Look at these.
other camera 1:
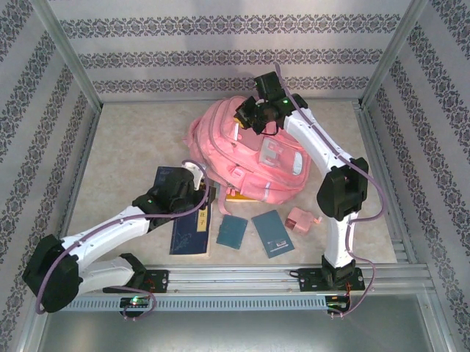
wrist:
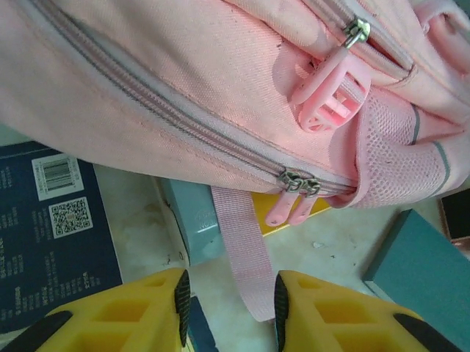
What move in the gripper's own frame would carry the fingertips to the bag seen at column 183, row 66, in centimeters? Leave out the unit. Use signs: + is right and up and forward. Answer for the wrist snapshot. -1.9, +6.2, +5.1
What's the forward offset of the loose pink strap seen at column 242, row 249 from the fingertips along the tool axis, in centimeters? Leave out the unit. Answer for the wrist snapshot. 7.1
